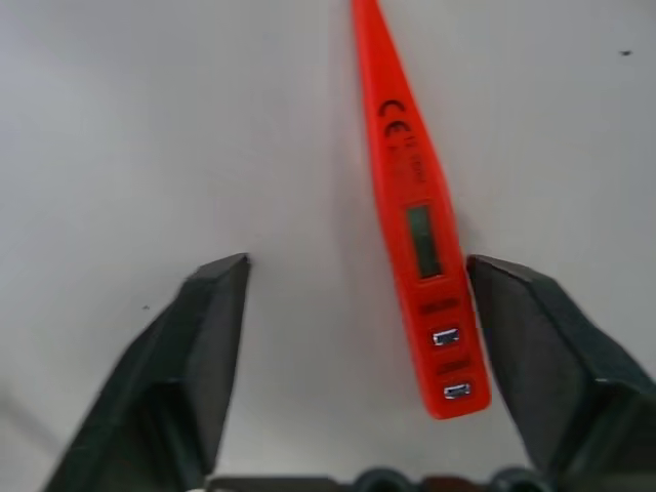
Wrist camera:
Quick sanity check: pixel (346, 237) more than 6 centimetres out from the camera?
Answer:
yes
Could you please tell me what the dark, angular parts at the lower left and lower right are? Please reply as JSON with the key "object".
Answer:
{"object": "gripper fingers"}
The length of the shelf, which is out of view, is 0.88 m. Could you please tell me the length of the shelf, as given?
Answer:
0.88 m
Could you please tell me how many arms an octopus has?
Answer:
An octopus has eight arms.
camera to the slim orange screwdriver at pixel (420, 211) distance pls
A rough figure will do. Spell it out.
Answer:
nine centimetres
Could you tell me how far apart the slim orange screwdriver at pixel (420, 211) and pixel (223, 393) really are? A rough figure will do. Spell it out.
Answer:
six centimetres
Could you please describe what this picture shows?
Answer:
A slim red-orange handheld device with a small display window lies on a pale surface between the two dark fingers of a gripper.
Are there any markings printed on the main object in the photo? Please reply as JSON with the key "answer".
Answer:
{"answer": "yes"}
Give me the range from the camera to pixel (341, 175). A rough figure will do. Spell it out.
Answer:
ten centimetres
